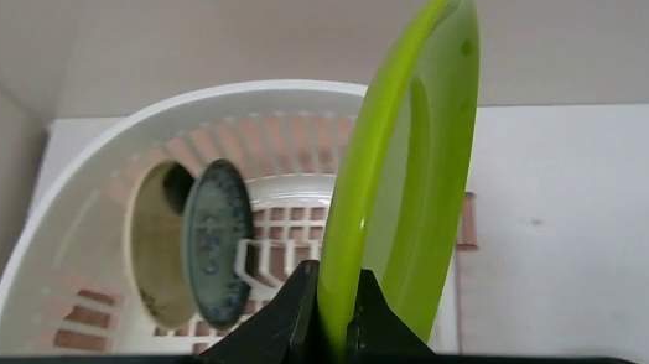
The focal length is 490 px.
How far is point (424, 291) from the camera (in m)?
0.220
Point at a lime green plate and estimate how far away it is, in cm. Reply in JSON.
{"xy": [403, 172], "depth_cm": 19.4}
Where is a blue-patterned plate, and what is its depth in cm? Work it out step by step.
Position in the image: (218, 217)
Opposite edges: (217, 161), (217, 327)
Apparent span = 327 - 161 = 166 px
True span ≈ 13.9 cm
Depth = focal length * true span / apparent span = 490 * 13.9 / 166 = 41.0 cm
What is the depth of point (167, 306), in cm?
41.4
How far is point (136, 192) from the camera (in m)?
0.377
